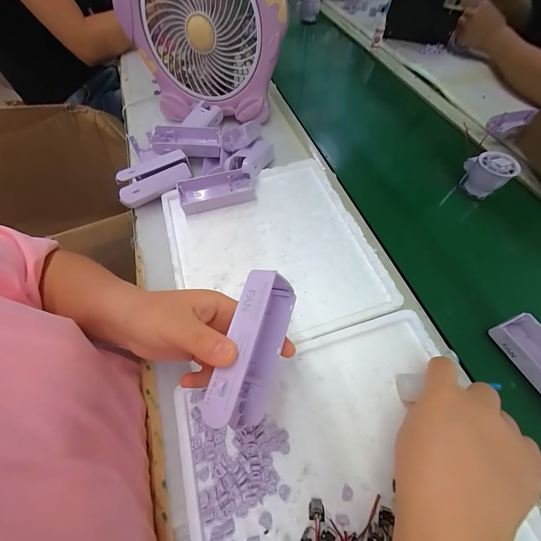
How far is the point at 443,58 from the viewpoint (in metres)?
0.649

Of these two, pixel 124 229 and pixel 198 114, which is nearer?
pixel 198 114

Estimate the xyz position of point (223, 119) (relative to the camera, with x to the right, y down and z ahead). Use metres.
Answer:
(-0.093, -0.296, 0.499)

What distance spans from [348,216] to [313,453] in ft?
0.934

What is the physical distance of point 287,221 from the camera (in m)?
0.367

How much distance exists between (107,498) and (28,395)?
81 mm

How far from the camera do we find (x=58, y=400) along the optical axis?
0.525 feet

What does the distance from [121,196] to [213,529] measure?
38.9 cm

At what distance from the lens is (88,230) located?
51.2 cm

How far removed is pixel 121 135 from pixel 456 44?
3.151 ft

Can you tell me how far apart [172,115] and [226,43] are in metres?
0.163

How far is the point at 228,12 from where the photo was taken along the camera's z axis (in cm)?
38.1

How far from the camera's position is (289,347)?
21.0cm

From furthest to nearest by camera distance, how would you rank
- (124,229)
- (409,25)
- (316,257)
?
(409,25) > (124,229) > (316,257)

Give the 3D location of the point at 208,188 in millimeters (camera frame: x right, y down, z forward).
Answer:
(-94, -125, 387)

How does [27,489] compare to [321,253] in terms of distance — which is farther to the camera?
[321,253]

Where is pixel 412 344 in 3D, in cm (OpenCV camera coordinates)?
(15.5, 8.1, 27.8)

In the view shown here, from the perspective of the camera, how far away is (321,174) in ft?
1.338

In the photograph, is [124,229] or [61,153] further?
[61,153]

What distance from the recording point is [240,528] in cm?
20.9

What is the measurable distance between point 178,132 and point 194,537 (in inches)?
19.88

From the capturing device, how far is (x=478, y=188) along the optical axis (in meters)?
0.413

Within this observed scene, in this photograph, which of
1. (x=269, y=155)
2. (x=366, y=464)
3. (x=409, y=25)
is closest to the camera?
(x=366, y=464)
